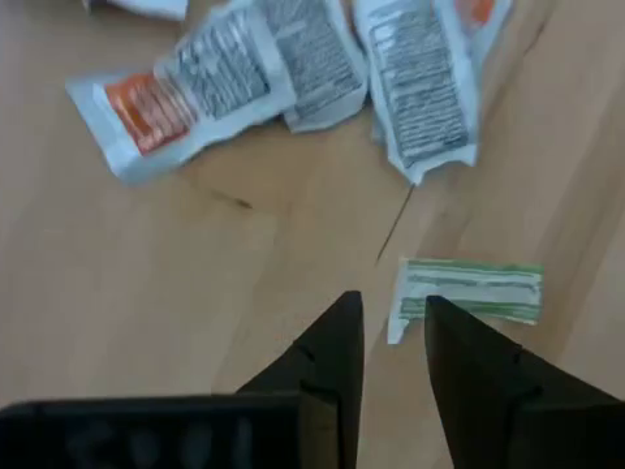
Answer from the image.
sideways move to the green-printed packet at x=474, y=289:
right by 3.2 centimetres
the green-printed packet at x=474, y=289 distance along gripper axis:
4.3 centimetres
